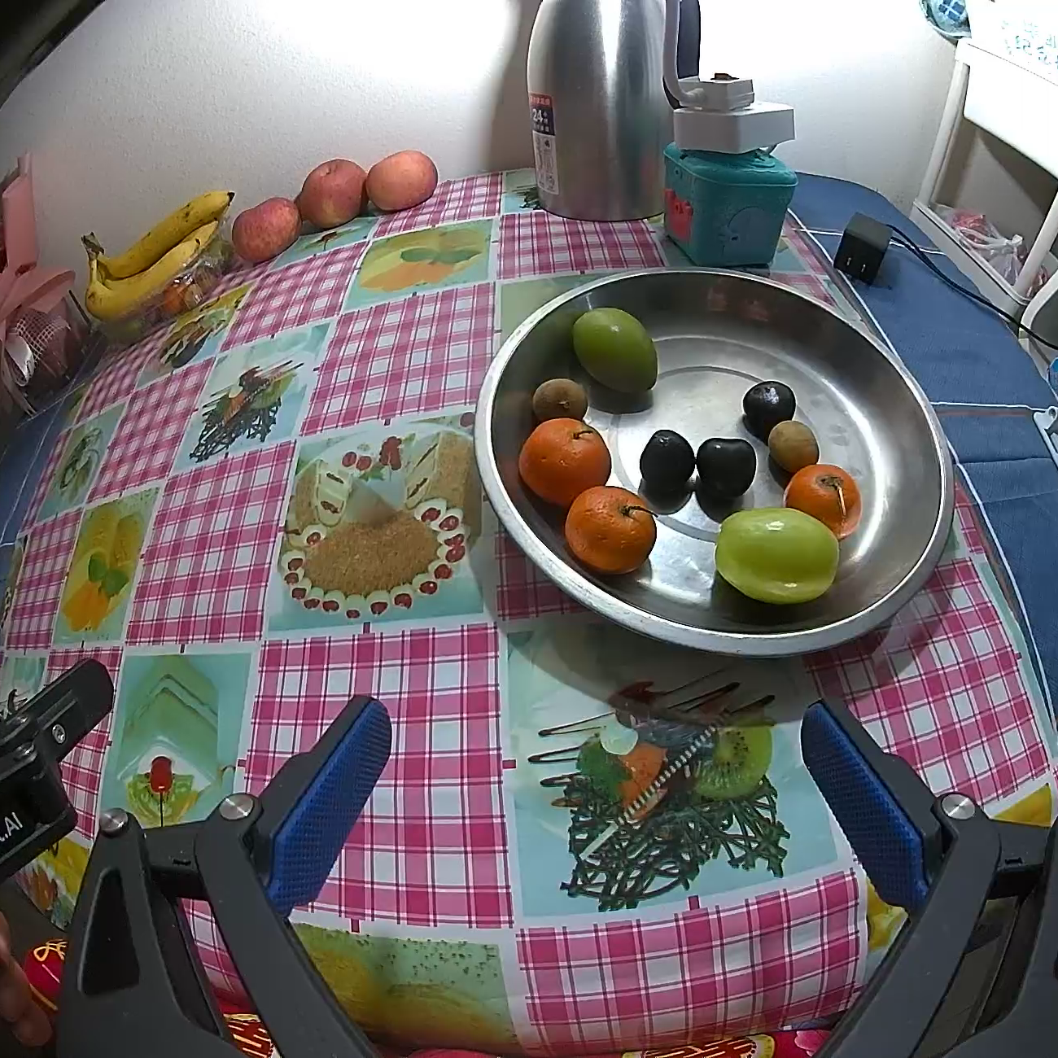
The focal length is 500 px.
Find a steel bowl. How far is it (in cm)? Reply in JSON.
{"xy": [727, 332], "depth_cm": 27.7}
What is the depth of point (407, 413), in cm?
26.1
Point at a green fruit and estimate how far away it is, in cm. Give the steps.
Pixel: (773, 553)
Opposite edges: (777, 508), (777, 603)
Size in pixels = 603 − 508 = 95 px
Physical size ≈ 3.7 cm
Depth = focal length × physical size / size in pixels = 500 × 3.7 / 95 = 19.5 cm
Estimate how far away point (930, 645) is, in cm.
18.8
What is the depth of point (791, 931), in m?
0.132
